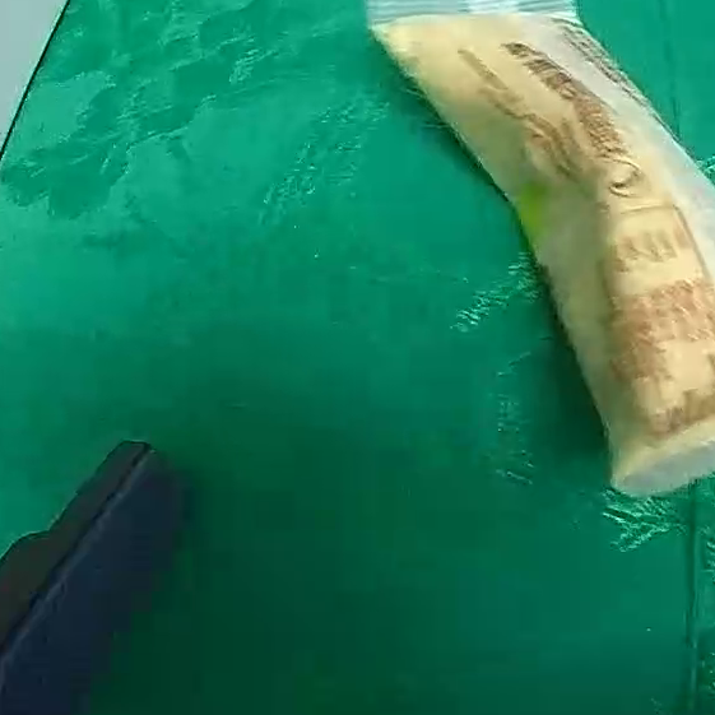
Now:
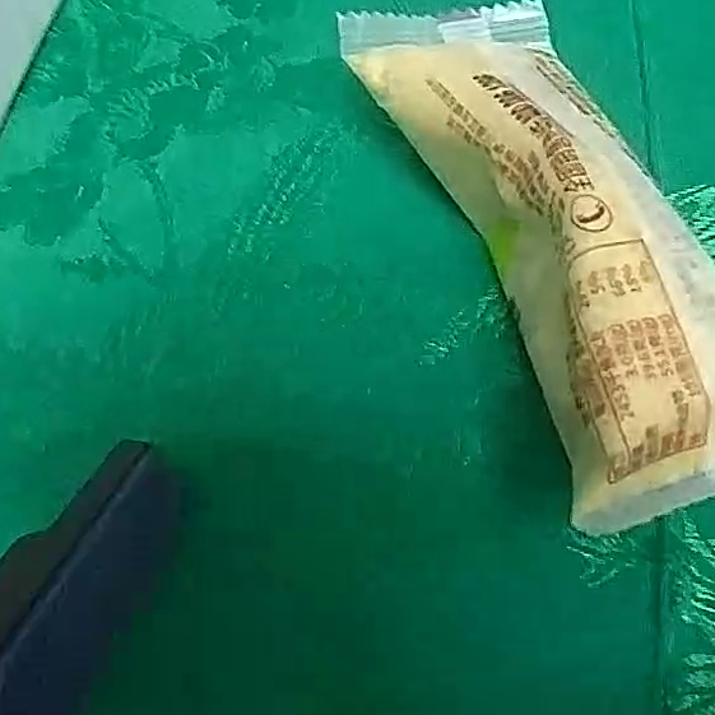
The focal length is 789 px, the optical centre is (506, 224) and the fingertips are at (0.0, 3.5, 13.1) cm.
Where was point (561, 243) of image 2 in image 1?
[595, 209]
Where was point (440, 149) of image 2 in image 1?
[469, 118]
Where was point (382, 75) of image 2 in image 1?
[410, 45]
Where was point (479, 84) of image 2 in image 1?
[509, 52]
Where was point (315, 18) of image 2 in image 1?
out of view
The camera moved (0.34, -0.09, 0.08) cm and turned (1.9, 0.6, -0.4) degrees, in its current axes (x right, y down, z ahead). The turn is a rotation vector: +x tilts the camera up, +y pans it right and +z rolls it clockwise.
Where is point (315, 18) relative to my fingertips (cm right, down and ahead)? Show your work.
Same point in image 1: out of view, so can't triangulate
Depth by eye ≈ 17.2 cm
Right of the camera ≈ -4.4 cm
Down from the camera ≈ -4.7 cm
From the fingertips = (right, down, depth) - fingertips = (-4.4, -4.7, 17.2) - (0.0, 3.5, 13.1) = (-4.4, -8.2, 4.1) cm
Would the fingertips close on that exact spot? no
